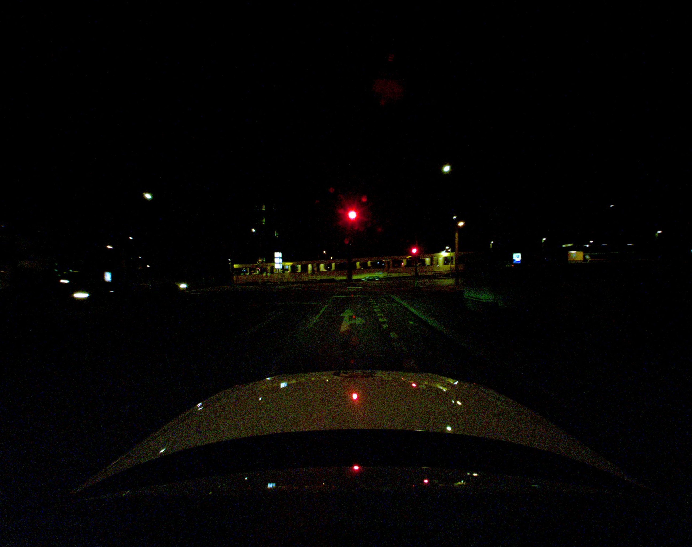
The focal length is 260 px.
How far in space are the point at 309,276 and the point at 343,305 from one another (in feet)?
92.7

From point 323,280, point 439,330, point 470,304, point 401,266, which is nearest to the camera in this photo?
point 439,330

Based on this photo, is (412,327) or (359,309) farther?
(359,309)

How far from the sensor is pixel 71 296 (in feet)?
45.4

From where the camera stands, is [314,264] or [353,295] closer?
[353,295]

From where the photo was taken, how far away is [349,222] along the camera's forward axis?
2028cm

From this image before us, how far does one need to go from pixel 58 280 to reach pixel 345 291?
15.2 m

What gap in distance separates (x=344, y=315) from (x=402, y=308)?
2.80 m

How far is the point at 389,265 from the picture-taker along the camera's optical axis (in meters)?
37.6

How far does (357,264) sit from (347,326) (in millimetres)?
31149

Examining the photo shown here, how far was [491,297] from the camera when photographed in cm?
794

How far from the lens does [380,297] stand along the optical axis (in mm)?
14250

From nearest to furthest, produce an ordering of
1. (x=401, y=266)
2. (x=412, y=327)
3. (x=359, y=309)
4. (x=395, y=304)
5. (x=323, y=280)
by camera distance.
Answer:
(x=412, y=327) → (x=359, y=309) → (x=395, y=304) → (x=401, y=266) → (x=323, y=280)

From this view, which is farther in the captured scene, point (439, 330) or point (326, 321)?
point (326, 321)

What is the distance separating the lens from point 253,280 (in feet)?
132

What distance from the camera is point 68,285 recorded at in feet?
37.3

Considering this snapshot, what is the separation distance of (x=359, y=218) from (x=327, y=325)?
14.5 metres

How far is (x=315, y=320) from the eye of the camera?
8002 mm

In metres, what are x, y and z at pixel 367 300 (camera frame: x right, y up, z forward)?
(0.83, -1.43, 13.08)

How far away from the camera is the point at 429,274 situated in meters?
37.0

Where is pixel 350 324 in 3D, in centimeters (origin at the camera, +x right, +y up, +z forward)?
(-1, -145, 720)

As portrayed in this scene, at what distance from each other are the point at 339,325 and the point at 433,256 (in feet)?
106

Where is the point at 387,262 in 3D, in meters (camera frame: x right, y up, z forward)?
(5.34, 1.34, 37.65)
